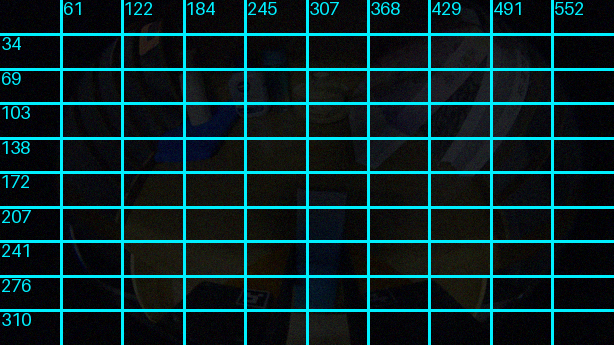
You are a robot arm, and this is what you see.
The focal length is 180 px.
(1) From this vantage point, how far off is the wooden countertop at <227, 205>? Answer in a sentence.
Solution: From where the picture was taken, the wooden countertop at <227, 205> is about 17.3 centimeters away.
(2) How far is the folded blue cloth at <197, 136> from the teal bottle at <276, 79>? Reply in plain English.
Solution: Straight-line distance, the folded blue cloth at <197, 136> to the teal bottle at <276, 79>: 16.5 centimeters.
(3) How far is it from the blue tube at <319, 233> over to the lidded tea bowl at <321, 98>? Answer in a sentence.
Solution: Going straight from the blue tube at <319, 233> to the lidded tea bowl at <321, 98> covers 19.4 centimeters.
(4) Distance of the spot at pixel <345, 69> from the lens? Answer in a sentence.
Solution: The camera is separated from the spot at pixel <345, 69> by 24.8 centimeters.
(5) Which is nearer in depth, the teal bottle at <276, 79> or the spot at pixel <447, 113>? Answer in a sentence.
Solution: In the comparison between the teal bottle at <276, 79> and the spot at pixel <447, 113>, the closer to the camera is the spot at pixel <447, 113>.
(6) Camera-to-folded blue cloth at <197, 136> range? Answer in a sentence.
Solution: In camera coordinates, the folded blue cloth at <197, 136> has a depth of 23.4 centimeters.
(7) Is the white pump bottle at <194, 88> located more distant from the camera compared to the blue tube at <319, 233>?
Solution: Yes
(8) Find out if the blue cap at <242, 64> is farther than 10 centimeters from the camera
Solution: Yes
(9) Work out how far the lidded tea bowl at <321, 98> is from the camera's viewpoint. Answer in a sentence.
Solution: The lidded tea bowl at <321, 98> has a depth from the camera of 22.2 centimeters.
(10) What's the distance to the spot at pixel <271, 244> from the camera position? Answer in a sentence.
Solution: The spot at pixel <271, 244> sits 14.2 centimeters from the camera.
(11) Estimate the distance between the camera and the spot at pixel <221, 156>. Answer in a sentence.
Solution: The estimated depth of the spot at pixel <221, 156> from the camera is 23.0 centimeters.
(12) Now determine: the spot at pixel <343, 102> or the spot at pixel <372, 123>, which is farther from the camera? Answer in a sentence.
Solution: Of the pair the spot at pixel <343, 102> and the spot at pixel <372, 123>, the one farther out is the spot at pixel <343, 102>.
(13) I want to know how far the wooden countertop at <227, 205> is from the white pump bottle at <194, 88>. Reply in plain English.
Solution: Straight-line distance, the wooden countertop at <227, 205> to the white pump bottle at <194, 88>: 26.5 centimeters.
